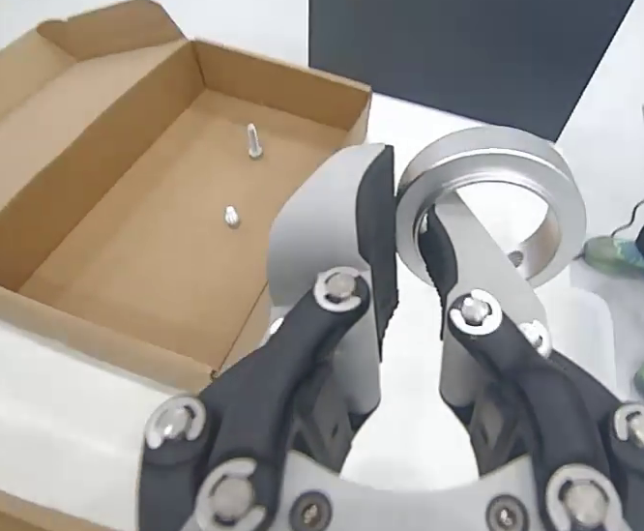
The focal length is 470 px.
Prompt: Could you estimate how far the point at column 593, row 33 is from the camera?
1. 89.0 centimeters
2. 183.9 centimeters
Response: 1

Prompt: camera to the point at column 476, row 386 longer than camera to the point at column 20, row 93?
1. No
2. Yes
Response: 1

Prompt: Is the point at column 344, row 392 less than 22 centimeters away from where the picture was taken?
1. No
2. Yes
Response: 2

Prompt: What is the distance between the camera and the point at column 208, row 213?
1. 22.9 centimeters
2. 5.5 centimeters
3. 11.2 centimeters
4. 46.7 centimeters
Response: 4

Prompt: Tell me how far into the scene the point at column 337, row 51 sits, measured from the camera.
1. 176.8 centimeters
2. 56.3 centimeters
3. 82.5 centimeters
4. 120.8 centimeters
Response: 4

Prompt: The point at column 27, row 486 is how far from the camera?
1. 35.5 centimeters
2. 23.2 centimeters
Response: 1

Prompt: Checking: how far is the point at column 593, row 33 from the point at column 344, row 392?
1. 55.6 centimeters
2. 113.4 centimeters
Response: 2

Prompt: Estimate the distance that separates the point at column 476, row 386 and the point at column 27, row 486.
1. 22.7 centimeters
2. 37.0 centimeters
Response: 2

